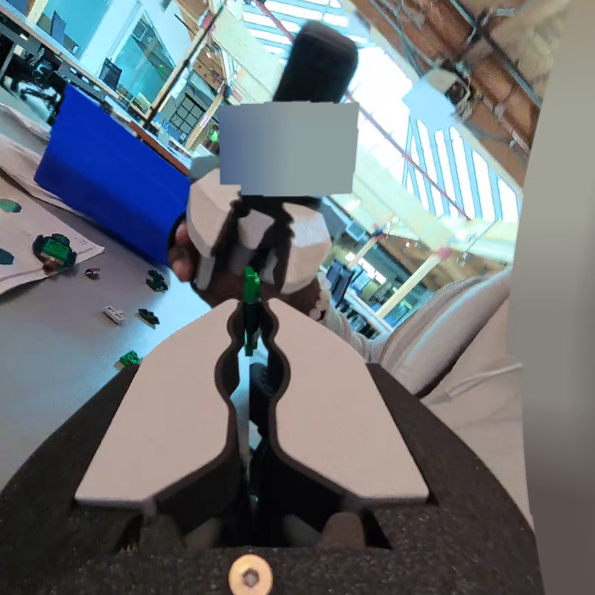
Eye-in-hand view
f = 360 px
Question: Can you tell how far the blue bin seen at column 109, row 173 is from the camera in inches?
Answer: 15.0

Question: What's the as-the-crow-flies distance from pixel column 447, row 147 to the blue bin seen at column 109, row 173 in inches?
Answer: 222.4

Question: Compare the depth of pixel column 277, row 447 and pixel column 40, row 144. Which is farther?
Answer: pixel column 40, row 144

